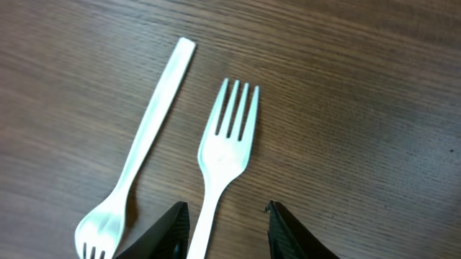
Question: The narrow handle near <167, 87>, length end to end? (in cm)
Answer: 10.4 cm

Question: Not the length, the width: how wide is the narrow handle near <167, 87>? (in cm)
Answer: 1.1 cm

Question: Tell me the distance between the camera and the narrow handle near <167, 87>. (in cm)
Answer: 13.5 cm

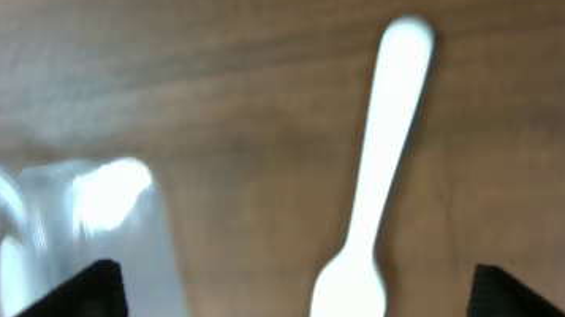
Question: Tell me the distance between the camera and the spoon near <348, 297>. (in cm)
Answer: 23.9 cm

